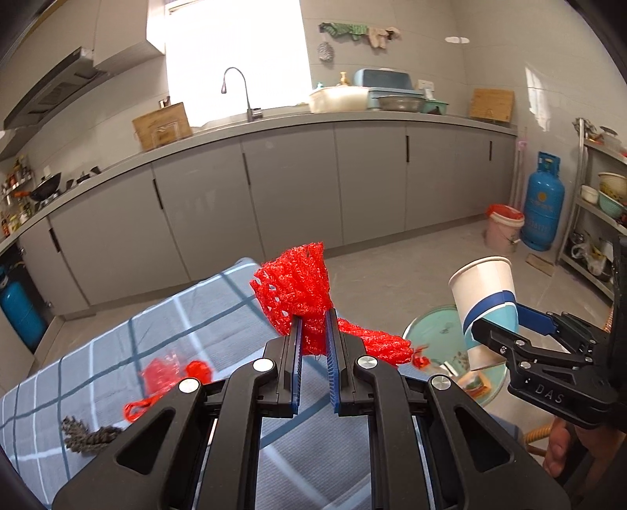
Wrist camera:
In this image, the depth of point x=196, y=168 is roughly 36.3 in.
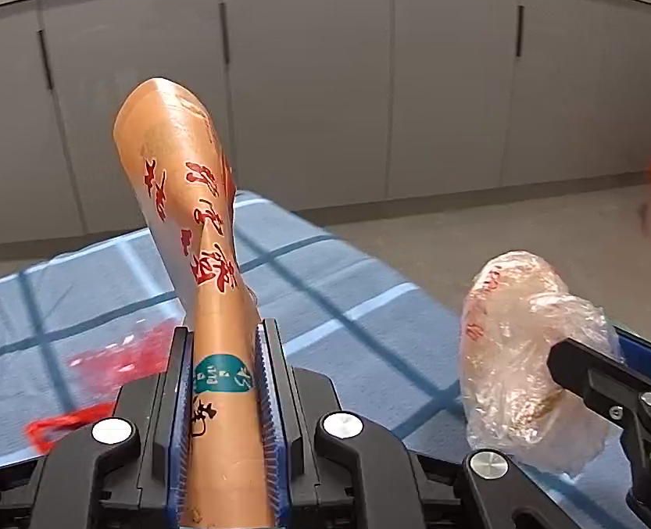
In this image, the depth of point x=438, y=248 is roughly 52.2 in.
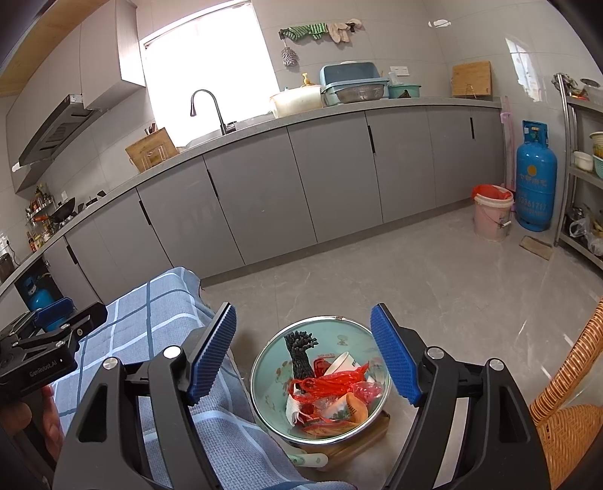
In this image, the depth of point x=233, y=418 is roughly 8.0 in.
